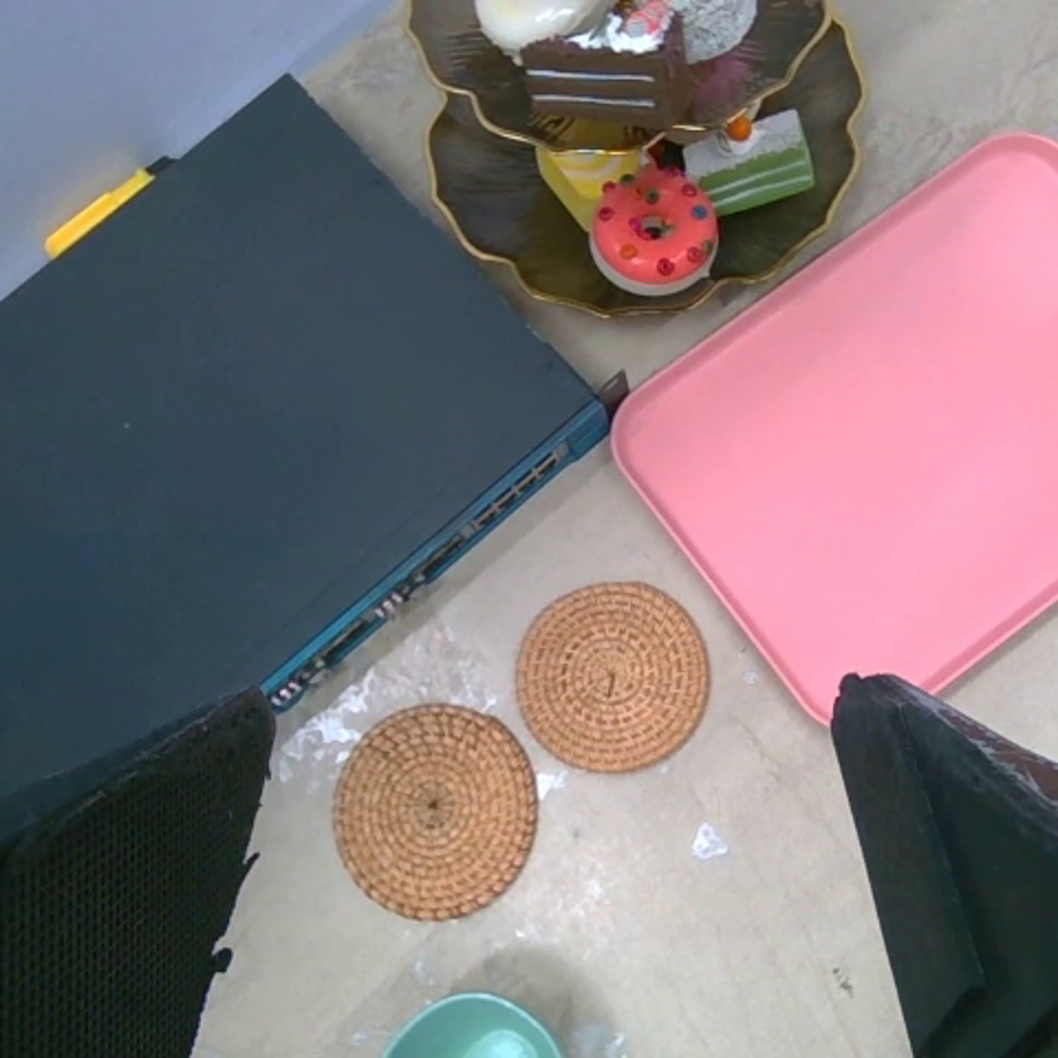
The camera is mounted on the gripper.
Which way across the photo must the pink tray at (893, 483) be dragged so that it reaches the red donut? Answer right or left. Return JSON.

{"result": "left"}

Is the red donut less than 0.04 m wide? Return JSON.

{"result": false}

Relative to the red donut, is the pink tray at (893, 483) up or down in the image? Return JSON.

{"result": "down"}

